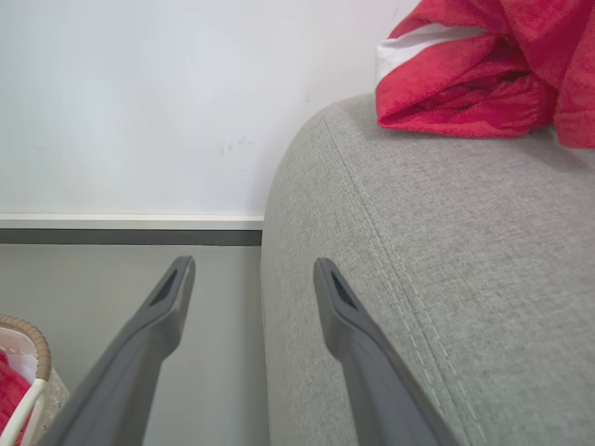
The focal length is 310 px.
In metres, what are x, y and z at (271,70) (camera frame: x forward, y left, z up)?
(0.400, 0.035, 0.196)

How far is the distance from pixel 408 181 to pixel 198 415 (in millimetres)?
370

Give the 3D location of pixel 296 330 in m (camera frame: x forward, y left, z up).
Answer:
(0.178, 0.001, -0.065)

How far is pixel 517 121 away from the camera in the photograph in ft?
0.63

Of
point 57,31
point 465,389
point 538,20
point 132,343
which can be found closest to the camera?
point 132,343

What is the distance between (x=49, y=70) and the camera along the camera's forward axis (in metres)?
0.35

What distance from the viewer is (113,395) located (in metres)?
0.05

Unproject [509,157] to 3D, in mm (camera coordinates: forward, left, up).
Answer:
(182, -116, 36)

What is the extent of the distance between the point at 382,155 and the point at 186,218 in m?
0.41

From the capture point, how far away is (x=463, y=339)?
11.3 centimetres

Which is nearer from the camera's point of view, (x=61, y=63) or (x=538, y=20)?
(x=538, y=20)

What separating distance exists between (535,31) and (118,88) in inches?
16.56

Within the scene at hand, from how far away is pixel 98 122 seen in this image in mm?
398

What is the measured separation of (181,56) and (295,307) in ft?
1.14

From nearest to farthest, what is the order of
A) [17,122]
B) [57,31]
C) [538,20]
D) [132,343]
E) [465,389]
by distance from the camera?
[132,343], [465,389], [538,20], [57,31], [17,122]

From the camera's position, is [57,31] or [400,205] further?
[57,31]

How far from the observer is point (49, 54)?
13.31 inches

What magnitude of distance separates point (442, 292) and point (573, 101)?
0.386ft

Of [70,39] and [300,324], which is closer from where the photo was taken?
[300,324]

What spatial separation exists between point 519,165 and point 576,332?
0.10 m

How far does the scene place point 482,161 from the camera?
0.18 meters

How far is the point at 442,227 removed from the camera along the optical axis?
0.492 feet

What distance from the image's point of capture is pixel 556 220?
0.14 metres
